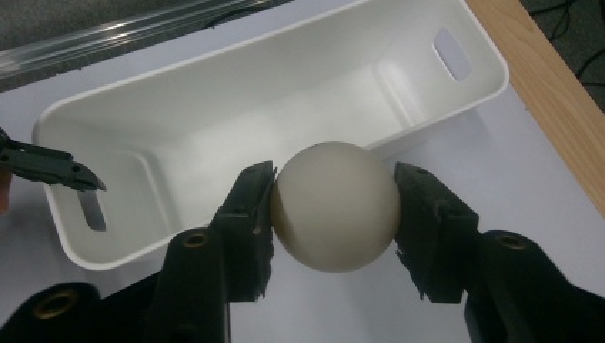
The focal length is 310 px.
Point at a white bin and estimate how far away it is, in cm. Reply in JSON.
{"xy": [347, 77], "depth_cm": 29.4}
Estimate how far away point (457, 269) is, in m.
0.07
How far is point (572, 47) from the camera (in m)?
1.11
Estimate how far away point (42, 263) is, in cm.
24.0
